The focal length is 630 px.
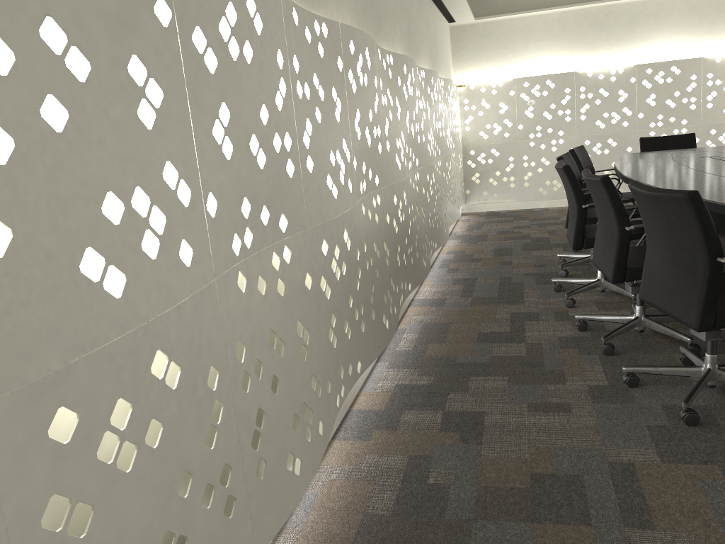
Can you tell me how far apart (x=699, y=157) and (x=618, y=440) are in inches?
106

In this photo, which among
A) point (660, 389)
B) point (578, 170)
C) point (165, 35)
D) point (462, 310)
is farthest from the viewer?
point (578, 170)

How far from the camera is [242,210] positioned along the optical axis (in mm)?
1552

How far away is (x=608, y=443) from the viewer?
1.96 metres

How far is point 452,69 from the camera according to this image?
679 centimetres

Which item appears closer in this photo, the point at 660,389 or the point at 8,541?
the point at 8,541

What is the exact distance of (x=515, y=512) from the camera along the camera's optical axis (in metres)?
1.66

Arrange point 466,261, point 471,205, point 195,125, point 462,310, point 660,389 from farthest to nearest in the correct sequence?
point 471,205
point 466,261
point 462,310
point 660,389
point 195,125

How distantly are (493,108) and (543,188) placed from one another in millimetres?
1017

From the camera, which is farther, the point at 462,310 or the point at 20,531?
the point at 462,310

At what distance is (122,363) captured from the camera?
94 centimetres

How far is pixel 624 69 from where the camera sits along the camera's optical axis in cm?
636

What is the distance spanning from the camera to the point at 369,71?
2644 millimetres

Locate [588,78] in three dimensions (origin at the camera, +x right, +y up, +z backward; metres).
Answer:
(2.32, 1.99, -6.45)

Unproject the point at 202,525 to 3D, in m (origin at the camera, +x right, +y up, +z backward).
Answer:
(-0.31, -0.49, -1.20)

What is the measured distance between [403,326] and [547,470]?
153 cm

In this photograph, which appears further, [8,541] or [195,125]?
[195,125]

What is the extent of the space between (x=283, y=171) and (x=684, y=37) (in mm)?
6101

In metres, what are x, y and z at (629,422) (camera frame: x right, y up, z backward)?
(0.88, -0.50, -2.08)

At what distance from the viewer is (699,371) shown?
2.22 meters

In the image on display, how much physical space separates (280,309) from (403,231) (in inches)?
68.9

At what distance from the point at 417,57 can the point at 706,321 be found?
3057 millimetres

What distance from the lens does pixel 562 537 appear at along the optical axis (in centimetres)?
155
